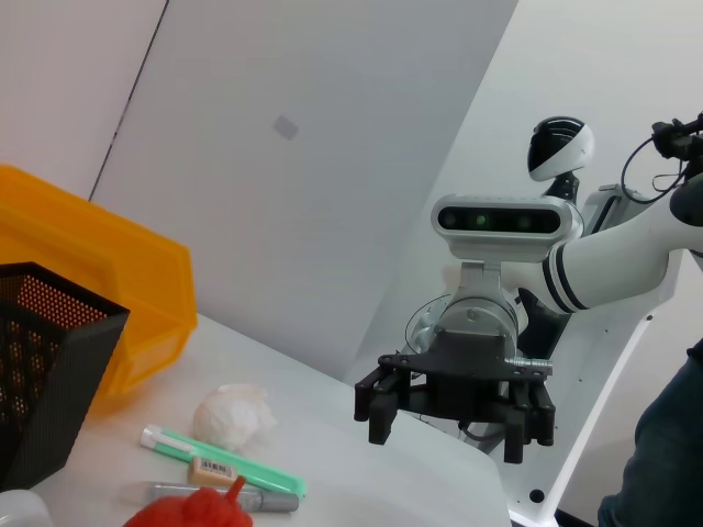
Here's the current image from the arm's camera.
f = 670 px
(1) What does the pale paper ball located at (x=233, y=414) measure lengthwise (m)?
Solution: 0.068 m
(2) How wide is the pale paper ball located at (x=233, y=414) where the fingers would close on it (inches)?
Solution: 1.9 in
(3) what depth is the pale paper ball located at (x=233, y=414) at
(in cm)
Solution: 51.6 cm
